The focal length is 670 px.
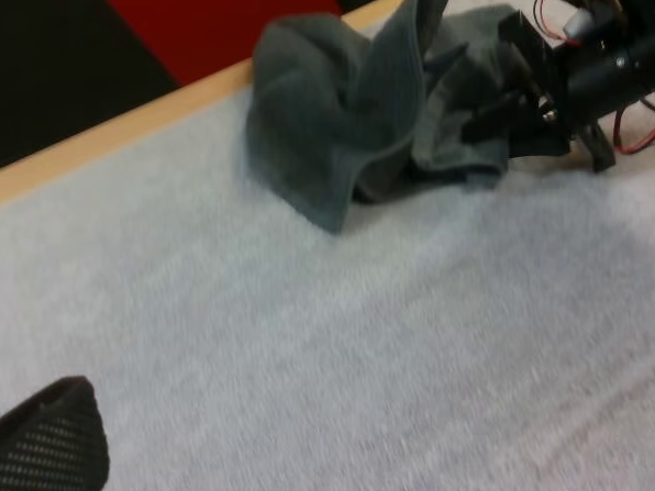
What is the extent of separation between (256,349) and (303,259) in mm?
86

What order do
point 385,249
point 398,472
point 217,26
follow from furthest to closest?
point 217,26 > point 385,249 > point 398,472

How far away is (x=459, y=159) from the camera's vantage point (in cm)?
54.2

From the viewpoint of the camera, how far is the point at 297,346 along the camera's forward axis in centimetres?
47.4

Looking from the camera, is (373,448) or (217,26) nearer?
(373,448)

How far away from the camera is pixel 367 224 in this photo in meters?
0.542

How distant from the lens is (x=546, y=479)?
407 millimetres

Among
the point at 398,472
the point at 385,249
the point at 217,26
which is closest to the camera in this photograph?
the point at 398,472

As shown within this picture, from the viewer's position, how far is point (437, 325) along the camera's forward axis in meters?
0.479

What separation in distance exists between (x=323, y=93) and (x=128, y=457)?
318 mm

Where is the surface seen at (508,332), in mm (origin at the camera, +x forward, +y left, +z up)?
(472, -128, -62)

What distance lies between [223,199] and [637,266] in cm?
33.2

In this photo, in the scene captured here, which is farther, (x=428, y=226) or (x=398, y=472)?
(x=428, y=226)

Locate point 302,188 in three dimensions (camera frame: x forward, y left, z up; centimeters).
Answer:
(56.4, 2.1, 4.8)

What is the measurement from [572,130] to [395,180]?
14.3cm

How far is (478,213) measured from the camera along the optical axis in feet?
1.777

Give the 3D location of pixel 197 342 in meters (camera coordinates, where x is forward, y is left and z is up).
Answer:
(0.481, 0.093, -0.069)

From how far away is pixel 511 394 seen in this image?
17.41 inches

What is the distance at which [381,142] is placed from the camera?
53.7cm

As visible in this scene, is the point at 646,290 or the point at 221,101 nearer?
the point at 646,290

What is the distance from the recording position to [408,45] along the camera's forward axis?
1.745 feet

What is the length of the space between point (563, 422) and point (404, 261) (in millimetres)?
162

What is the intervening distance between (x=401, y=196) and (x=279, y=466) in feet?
0.802
